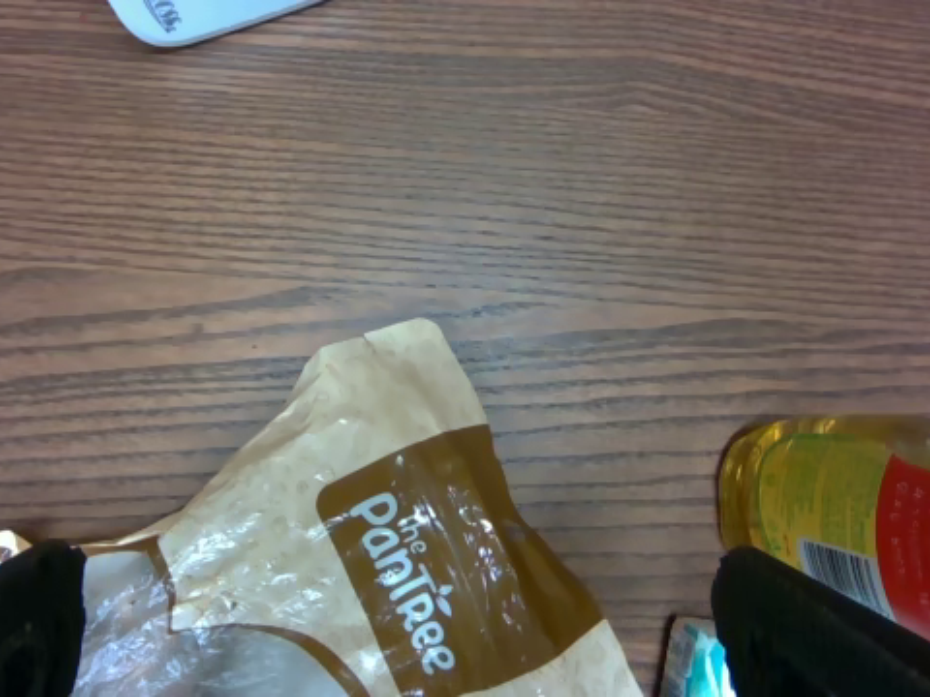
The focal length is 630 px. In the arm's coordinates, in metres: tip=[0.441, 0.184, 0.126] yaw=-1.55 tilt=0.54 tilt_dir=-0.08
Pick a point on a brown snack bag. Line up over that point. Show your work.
Brown snack bag: at (403, 523)
Spot straight below the gripper: (397, 498)
Error right in the image ≈ 0.002 m
Error up in the image ≈ -0.006 m
Image right, in the arm's axes = (cos(yaw), sin(yaw)) = (cos(-1.55), sin(-1.55)) = (0.021, -1.000)
Image up, in the arm's axes = (-sin(yaw), cos(yaw)) = (1.000, 0.021)
Move = error right × image right + error up × image up = 0.002 × (0.021, -1.000) + (-0.006) × (1.000, 0.021) = (-0.006, -0.002) m
New position = tip + move = (0.441, 0.184) + (-0.006, -0.002) = (0.435, 0.182) m
Length of the move = √((-0.006)² + (-0.002)²) = 0.006 m
Lined up to begin with (within 0.02 m)? 0.006 < 0.02, so yes
